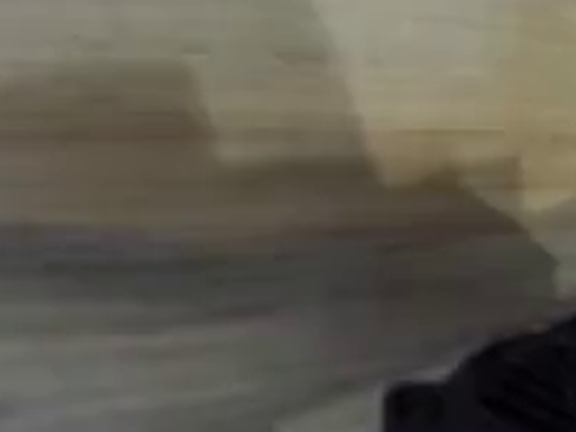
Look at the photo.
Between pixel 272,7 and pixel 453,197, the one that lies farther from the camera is pixel 453,197.
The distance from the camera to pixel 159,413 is 17.0 cm.
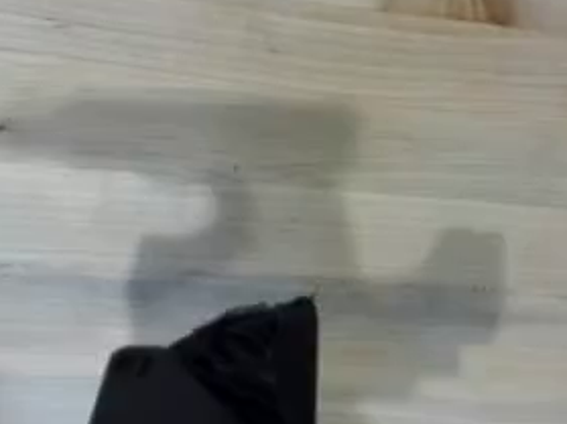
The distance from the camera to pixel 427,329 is 39.2 cm.
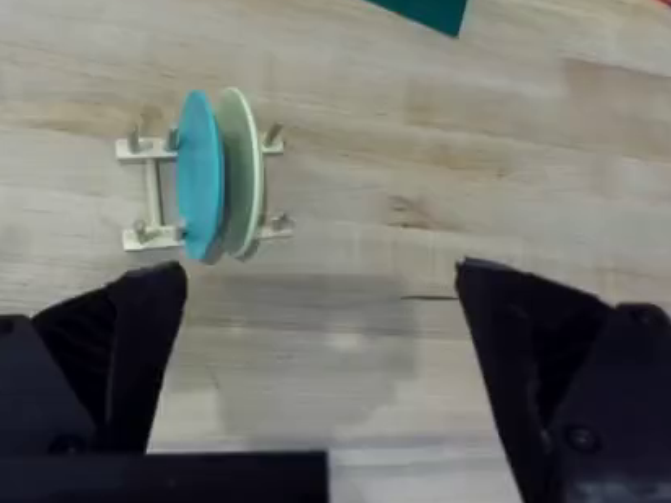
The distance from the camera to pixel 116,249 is 43.9 cm.
